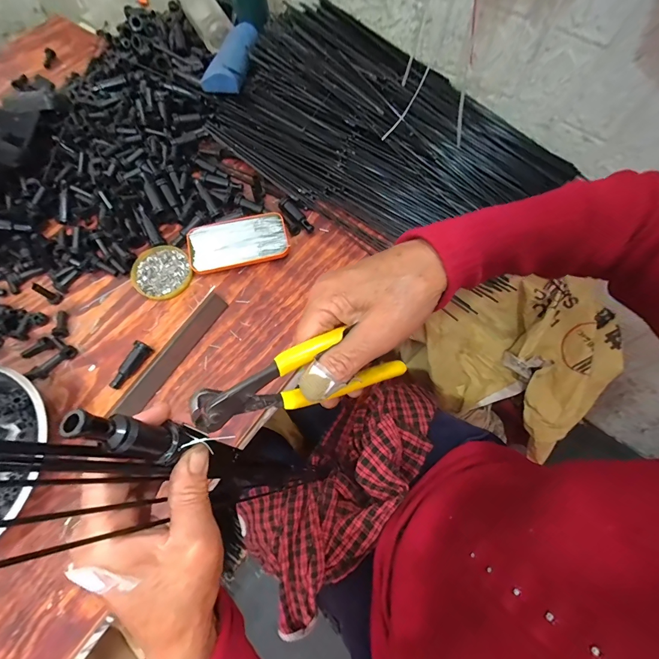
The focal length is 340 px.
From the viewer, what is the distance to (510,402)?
0.755 meters

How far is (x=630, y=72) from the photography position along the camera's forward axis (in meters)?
0.447

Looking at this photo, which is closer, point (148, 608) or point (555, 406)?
point (148, 608)

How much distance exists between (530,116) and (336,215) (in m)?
0.357

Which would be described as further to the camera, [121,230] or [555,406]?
[555,406]

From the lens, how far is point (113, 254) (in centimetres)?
50.6

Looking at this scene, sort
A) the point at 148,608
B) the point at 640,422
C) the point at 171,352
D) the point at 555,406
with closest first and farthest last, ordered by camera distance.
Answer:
the point at 148,608, the point at 171,352, the point at 555,406, the point at 640,422

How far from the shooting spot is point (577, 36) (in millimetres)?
442

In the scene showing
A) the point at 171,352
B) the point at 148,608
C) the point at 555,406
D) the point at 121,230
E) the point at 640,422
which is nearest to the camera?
the point at 148,608

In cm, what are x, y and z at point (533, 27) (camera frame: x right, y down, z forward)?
(28.1, -41.6, 46.6)

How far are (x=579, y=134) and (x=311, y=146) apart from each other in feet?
1.395

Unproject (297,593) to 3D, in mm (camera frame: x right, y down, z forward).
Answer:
(-45, 373, 478)

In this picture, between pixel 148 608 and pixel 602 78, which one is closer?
pixel 148 608

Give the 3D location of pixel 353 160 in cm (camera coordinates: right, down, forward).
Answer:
(4.0, -27.9, 55.7)

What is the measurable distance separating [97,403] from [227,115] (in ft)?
1.657

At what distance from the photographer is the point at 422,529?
40.4cm

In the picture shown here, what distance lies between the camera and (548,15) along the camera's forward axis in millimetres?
442

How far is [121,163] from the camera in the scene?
0.525 m

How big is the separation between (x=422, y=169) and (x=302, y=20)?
331mm

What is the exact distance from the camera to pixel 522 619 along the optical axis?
8.00 inches

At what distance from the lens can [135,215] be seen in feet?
1.722

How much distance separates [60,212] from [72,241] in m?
0.068

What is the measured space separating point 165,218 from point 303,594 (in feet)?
1.934
